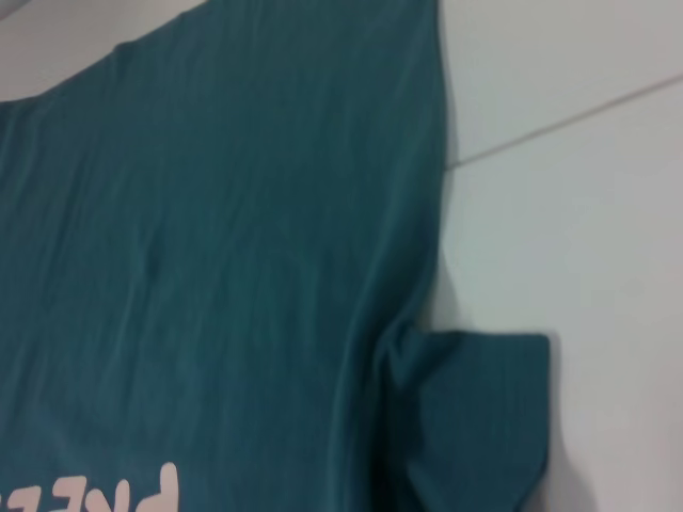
Which of pixel x=88, y=401 or the worktop at x=576, y=235 is the shorter distance from the camera? worktop at x=576, y=235
I want to know how far pixel x=519, y=95 is from the camera. (Unit: m) Number only. 0.381
Along the viewing direction, how far away is the spread sleeve at x=487, y=416 in m? Number only. 0.292
Which one is farther, camera-wise: pixel x=80, y=205 or pixel x=371, y=91? pixel x=80, y=205
Which lies at a shorter distance from the camera: pixel x=613, y=59 or pixel x=666, y=190? pixel x=666, y=190
Give me the direct distance from the spread sleeve at x=487, y=416 to the worktop at x=576, y=235. (Unit: m) Number only. 0.099
Guess how far pixel x=614, y=400 is from the lens. (Unit: m) Number only. 0.268
Please determine how far apart pixel x=519, y=95 and pixel x=88, y=401 are. (Unit: m) Number only. 0.340
